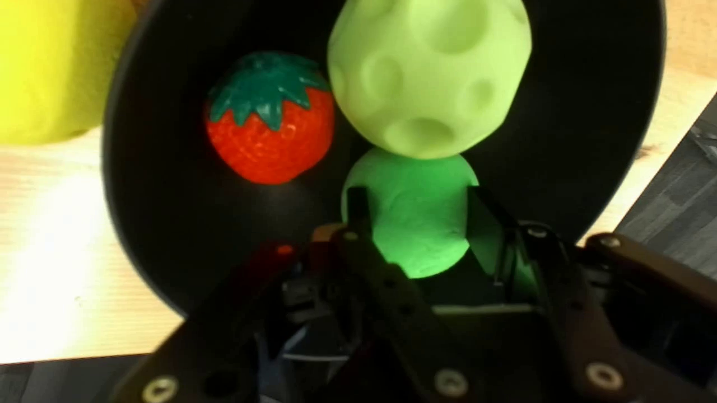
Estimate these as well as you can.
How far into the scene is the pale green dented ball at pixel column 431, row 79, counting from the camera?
4.5 inches

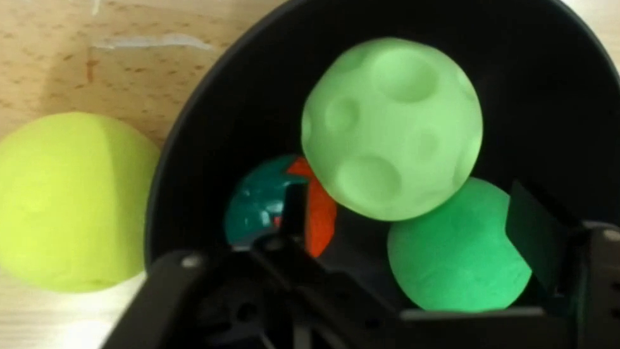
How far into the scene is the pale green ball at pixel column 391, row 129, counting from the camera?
5.7 inches

